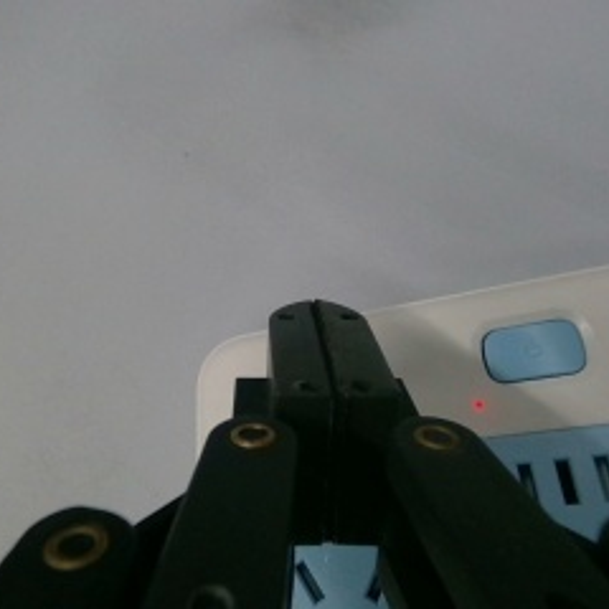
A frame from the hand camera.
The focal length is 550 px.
width (the switch located at (534, 351)) (cm)	1.1
camera range to the switch located at (534, 351) (cm)	10.8
